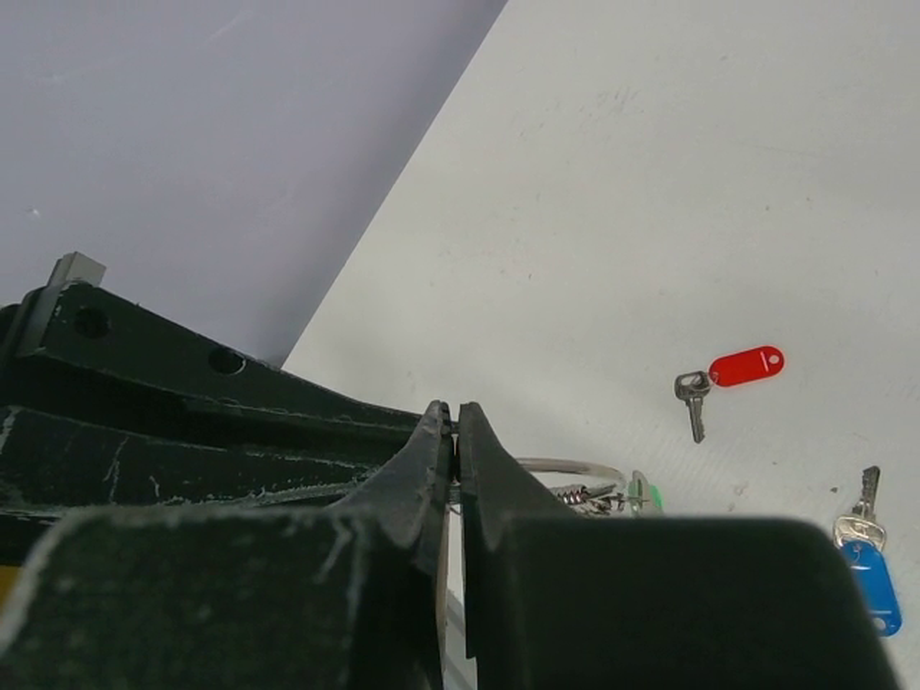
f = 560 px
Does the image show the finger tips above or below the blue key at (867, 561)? above
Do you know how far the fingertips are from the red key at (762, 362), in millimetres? 317
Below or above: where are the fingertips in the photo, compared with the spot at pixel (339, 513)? above
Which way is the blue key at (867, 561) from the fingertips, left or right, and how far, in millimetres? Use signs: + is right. +230
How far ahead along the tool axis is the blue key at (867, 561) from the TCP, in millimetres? 25
